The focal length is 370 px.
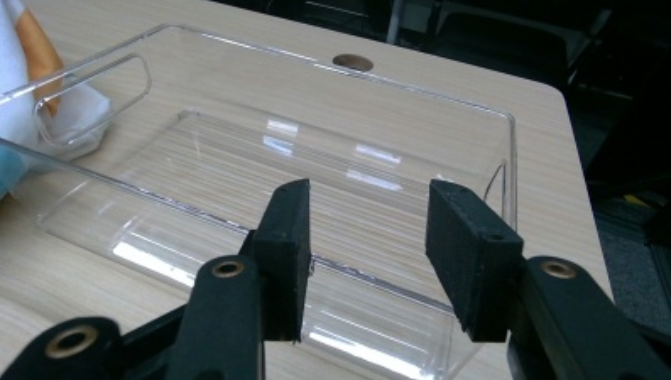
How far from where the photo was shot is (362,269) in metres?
0.228

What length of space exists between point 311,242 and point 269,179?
2.60 inches

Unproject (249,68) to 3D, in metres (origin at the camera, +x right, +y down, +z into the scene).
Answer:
(-0.068, -0.096, 0.290)

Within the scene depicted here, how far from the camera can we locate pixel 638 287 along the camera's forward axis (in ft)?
3.314

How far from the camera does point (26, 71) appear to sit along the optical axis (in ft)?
0.720

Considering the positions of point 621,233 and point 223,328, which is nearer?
point 223,328

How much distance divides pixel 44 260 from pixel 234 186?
11.7cm

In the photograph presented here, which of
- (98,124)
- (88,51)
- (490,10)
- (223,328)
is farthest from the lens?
(490,10)

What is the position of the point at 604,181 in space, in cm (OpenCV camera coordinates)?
(84.4, -2.7, 114.1)

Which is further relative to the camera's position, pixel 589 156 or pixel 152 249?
pixel 589 156

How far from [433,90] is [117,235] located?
0.338 meters

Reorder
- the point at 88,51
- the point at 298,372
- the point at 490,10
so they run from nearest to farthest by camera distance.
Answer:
the point at 298,372 → the point at 88,51 → the point at 490,10

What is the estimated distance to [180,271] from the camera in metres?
0.214

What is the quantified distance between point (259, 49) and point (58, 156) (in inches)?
6.37

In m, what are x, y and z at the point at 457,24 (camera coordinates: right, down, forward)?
(0.381, -0.519, 1.137)

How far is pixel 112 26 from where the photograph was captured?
442mm

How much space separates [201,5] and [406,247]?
47.8 centimetres

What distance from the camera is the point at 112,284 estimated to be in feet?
0.665

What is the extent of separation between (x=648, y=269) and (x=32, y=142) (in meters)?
1.400

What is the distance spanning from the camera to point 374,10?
206.9cm

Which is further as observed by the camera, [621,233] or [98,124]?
[621,233]

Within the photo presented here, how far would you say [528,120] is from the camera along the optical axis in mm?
385

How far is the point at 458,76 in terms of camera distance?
1.456 feet
